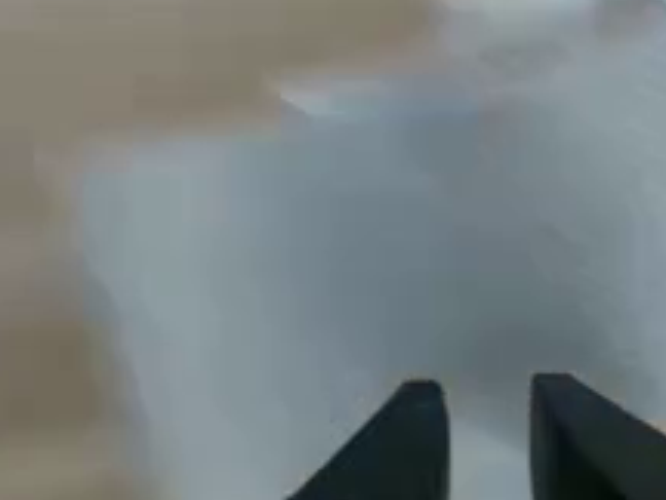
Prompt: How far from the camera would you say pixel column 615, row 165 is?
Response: around 18.4cm

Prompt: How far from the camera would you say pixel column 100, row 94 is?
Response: around 18.9cm

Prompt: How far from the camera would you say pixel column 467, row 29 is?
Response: around 18.1cm

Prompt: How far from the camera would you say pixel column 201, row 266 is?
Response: around 19.5cm

